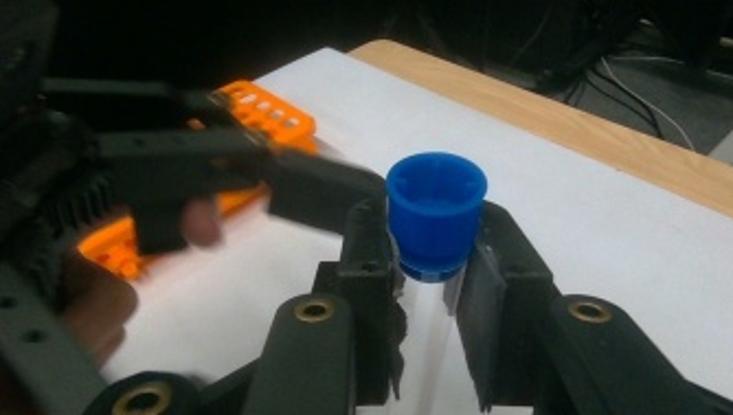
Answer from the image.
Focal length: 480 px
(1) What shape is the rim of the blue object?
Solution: Round, like a ring
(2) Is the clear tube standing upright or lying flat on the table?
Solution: The clear tube is being held upright.
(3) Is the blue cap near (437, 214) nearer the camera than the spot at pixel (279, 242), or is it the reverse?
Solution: blue cap near (437, 214)
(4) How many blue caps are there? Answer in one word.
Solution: One
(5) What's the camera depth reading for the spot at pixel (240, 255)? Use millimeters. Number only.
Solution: 371
